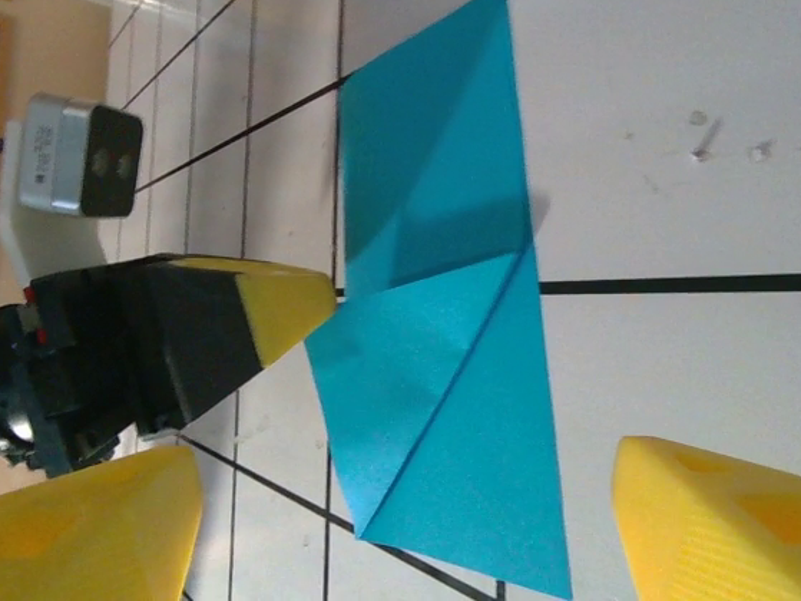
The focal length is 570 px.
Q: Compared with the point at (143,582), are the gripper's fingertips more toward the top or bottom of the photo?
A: top
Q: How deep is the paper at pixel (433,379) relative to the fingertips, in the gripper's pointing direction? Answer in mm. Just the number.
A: 96
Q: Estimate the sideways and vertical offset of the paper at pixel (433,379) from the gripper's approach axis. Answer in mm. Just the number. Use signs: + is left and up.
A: (-14, -57)
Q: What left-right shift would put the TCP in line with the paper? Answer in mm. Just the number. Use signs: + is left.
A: -14
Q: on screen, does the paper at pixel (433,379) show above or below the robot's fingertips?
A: above
